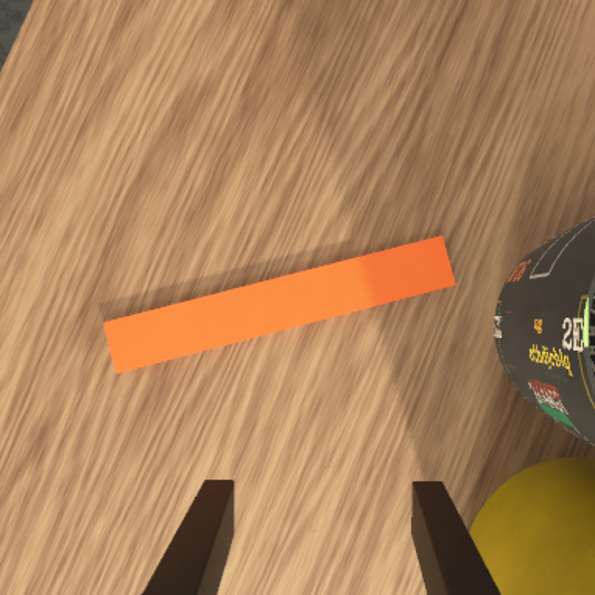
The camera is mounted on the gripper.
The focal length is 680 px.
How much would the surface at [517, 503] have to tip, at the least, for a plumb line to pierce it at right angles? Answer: 87°
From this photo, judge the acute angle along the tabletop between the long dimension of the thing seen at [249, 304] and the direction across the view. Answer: 14°
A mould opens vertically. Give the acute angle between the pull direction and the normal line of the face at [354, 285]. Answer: 0°
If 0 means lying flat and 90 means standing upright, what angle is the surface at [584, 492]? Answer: 88°
